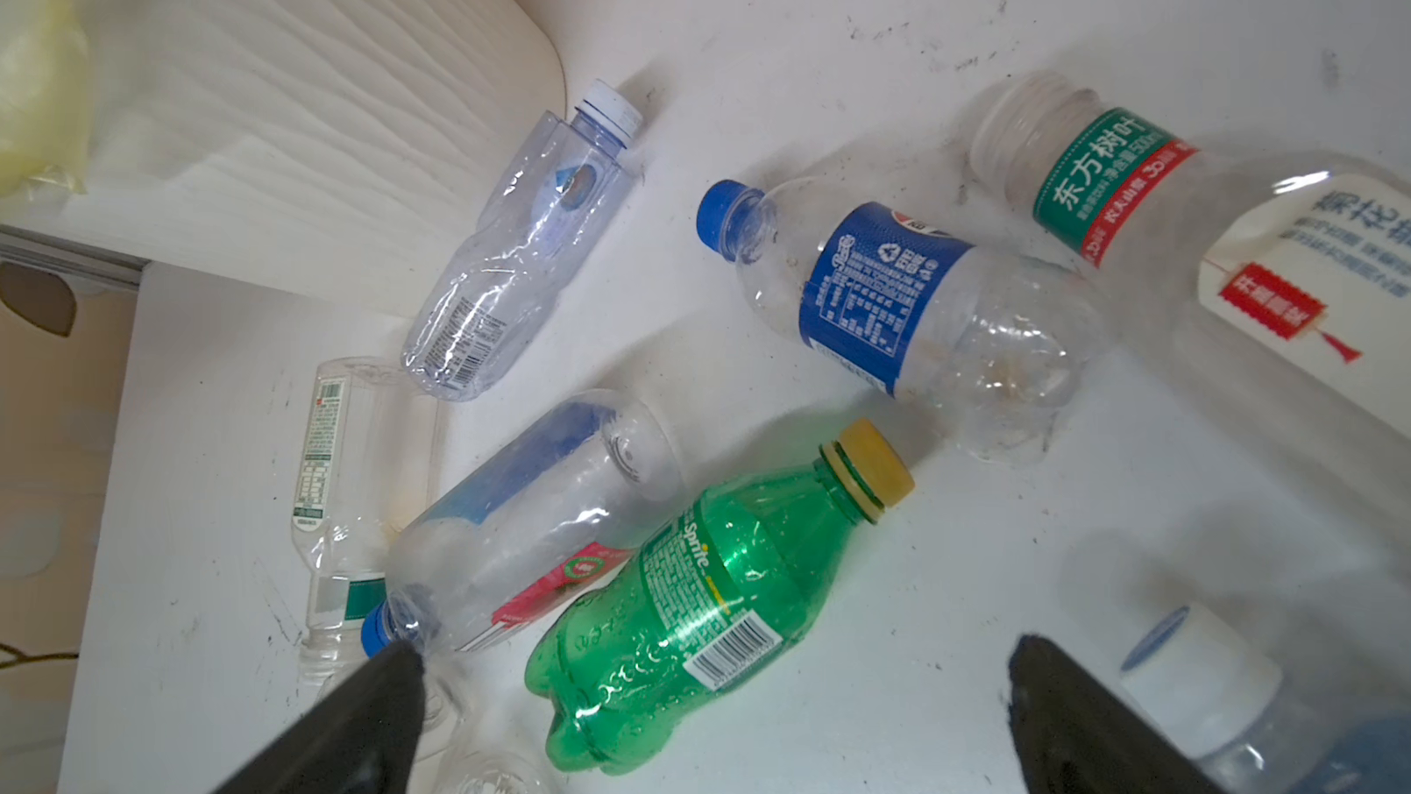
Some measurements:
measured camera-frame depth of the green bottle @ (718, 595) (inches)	7.9
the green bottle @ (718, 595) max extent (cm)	16.4
